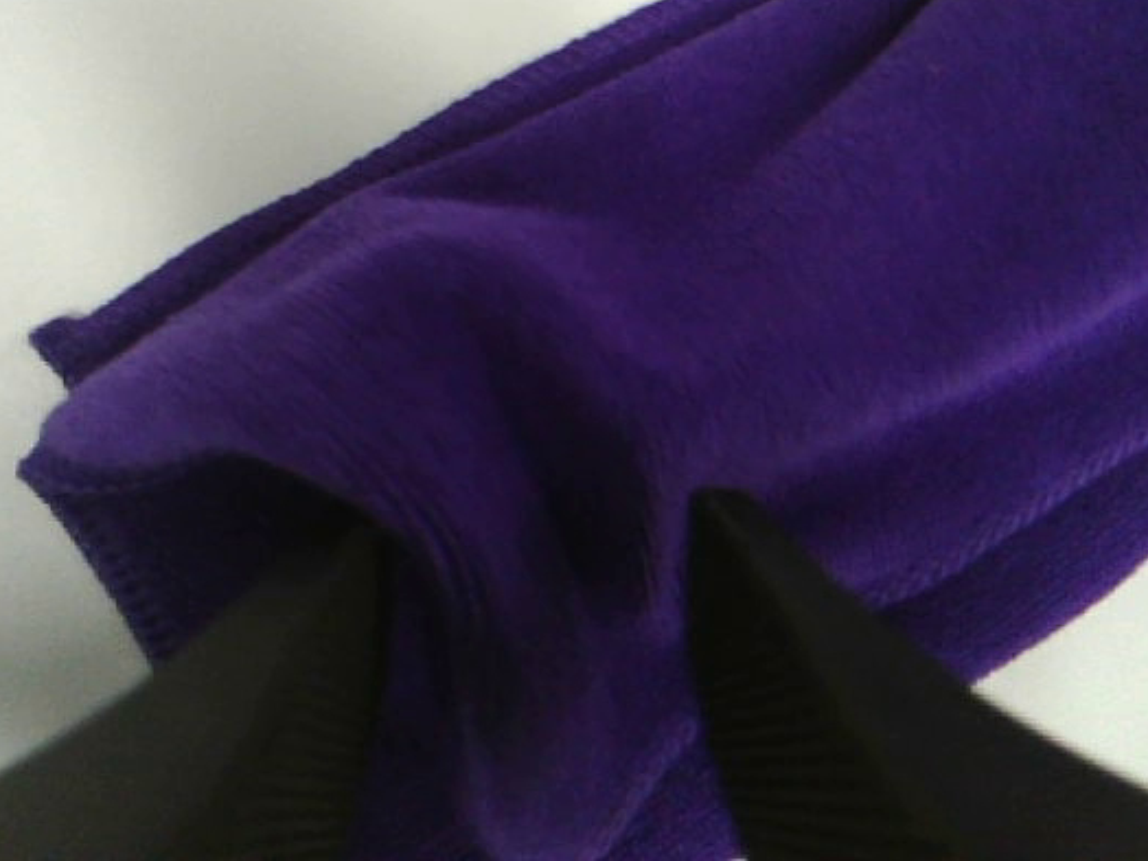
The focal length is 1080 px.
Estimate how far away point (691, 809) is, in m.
0.143
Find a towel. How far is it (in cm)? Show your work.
Location: (759, 314)
Endpoints: (576, 42), (881, 609)
Span in pixels = √((881 - 576)² + (609 - 42)²) = 644 px
Actual span ≈ 9.1 cm
Distance from the camera = focal length × actual span / span in pixels = 1080 × 9.1 / 644 = 15.3 cm
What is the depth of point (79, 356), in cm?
14.9
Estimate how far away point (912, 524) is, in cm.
14.8
